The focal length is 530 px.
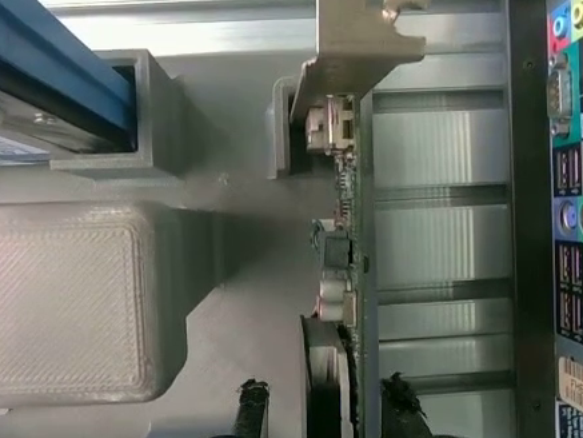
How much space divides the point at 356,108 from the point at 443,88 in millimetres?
99

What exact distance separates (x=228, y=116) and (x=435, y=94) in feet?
0.28

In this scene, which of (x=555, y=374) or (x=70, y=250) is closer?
(x=70, y=250)

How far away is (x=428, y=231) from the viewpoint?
218 millimetres

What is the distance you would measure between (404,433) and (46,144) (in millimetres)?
127

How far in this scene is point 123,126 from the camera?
0.17 m

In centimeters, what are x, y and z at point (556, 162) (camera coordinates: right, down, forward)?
(10.1, -2.1, 19.7)

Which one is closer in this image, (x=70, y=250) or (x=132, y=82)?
(x=70, y=250)

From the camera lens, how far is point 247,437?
11.1cm

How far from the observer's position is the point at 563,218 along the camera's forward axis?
196 mm

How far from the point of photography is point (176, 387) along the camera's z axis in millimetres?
211

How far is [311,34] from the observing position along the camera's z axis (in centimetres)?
21.7

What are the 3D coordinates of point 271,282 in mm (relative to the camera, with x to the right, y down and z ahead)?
(-8, 26, 212)

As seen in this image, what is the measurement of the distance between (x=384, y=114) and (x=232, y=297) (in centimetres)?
9.7

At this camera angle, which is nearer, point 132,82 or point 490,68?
point 132,82

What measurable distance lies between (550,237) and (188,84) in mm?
154

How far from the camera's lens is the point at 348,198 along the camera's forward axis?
146 millimetres

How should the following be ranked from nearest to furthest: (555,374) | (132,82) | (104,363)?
(104,363)
(132,82)
(555,374)

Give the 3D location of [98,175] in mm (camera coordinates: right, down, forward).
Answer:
(-70, -16, 192)

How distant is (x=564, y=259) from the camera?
0.19m

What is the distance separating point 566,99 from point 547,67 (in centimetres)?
1.9

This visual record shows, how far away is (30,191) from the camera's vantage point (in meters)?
0.21

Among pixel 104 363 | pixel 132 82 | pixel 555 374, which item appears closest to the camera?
pixel 104 363
